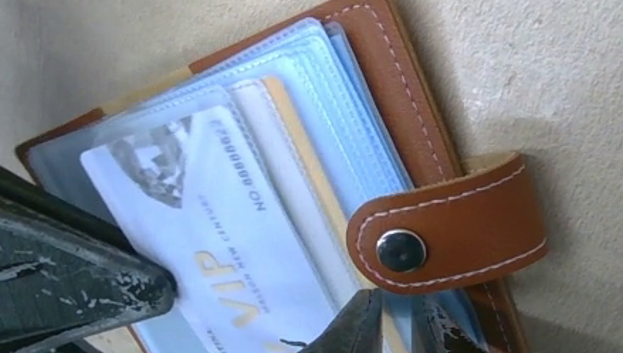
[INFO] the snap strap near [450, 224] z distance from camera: 11 centimeters
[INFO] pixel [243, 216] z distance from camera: 16 centimeters
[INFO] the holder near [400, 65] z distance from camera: 13 centimeters
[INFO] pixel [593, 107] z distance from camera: 11 centimeters
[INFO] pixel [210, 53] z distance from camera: 17 centimeters
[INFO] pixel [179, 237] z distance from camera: 18 centimeters
